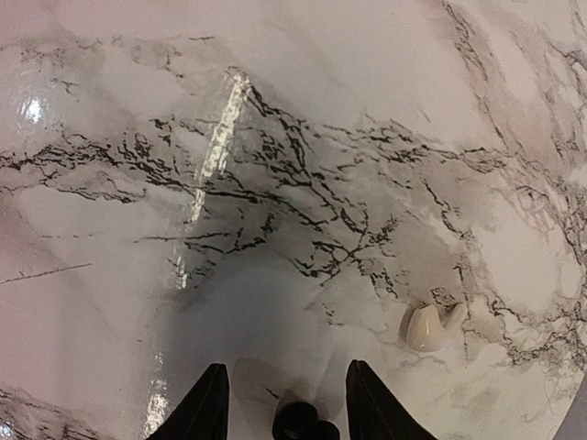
1. What depth would a depth sensor at the camera report for pixel column 164, row 333?
0.096 m
2. whats closer to the camera pixel column 196, row 253 or pixel column 496, row 293
pixel column 196, row 253
3. What is the distance between the camera and pixel column 197, row 407?
0.067 m
